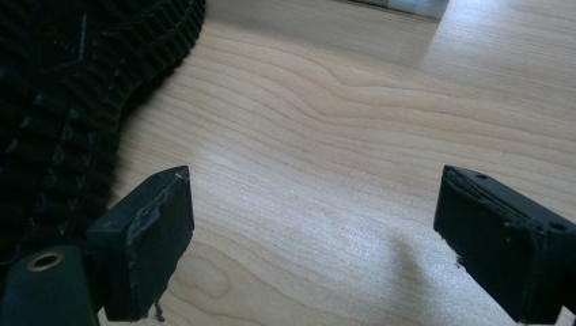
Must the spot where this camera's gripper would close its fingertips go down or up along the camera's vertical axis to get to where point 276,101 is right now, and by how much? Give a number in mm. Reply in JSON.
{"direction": "up", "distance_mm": 41}

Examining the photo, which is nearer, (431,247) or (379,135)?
(431,247)

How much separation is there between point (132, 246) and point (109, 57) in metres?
0.12

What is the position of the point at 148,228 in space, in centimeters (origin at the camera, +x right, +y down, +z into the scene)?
(-3.1, 1.5, 6.6)

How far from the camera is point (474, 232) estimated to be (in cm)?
7.6

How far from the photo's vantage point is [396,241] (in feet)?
0.39

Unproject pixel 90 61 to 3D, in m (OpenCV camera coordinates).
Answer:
(-0.087, -0.045, 0.129)

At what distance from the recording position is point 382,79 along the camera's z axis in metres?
0.17

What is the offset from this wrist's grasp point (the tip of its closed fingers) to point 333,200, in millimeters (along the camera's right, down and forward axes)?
(11, 10, 18)

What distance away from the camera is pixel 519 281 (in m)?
0.06

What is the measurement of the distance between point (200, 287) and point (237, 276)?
15 millimetres

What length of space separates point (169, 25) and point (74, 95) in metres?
0.07

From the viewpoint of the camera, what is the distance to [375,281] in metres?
0.11

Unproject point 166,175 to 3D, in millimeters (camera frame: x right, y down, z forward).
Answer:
(-34, 4, 84)

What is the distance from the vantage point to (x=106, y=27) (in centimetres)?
13.8

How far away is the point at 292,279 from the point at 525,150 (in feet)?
0.40

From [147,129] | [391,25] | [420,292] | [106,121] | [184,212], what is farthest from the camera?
[391,25]

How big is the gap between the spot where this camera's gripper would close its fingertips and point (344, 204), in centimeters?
2.6

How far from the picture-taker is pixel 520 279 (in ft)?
0.21

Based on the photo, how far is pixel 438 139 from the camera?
0.14m

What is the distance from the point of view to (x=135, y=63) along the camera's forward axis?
15.2cm

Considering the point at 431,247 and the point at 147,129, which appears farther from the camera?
the point at 147,129

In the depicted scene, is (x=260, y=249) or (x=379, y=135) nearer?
(x=260, y=249)

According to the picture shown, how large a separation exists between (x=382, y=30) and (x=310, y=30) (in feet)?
0.15

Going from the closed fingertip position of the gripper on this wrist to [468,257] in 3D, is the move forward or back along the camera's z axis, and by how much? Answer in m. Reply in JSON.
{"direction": "back", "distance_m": 0.033}

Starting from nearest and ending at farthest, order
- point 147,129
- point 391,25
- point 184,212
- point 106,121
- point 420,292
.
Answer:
point 184,212, point 420,292, point 106,121, point 147,129, point 391,25

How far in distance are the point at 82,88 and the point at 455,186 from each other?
0.15 metres
